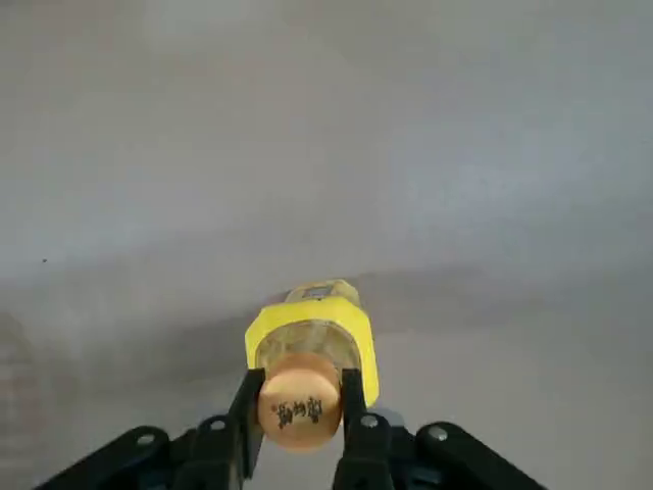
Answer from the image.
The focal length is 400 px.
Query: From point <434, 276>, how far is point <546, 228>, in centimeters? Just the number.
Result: 12.2
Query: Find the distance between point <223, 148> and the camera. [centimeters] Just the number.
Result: 40.9
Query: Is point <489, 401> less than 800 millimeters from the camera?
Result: Yes.
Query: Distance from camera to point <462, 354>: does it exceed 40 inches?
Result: No.
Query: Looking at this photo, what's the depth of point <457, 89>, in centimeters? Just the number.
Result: 40.0
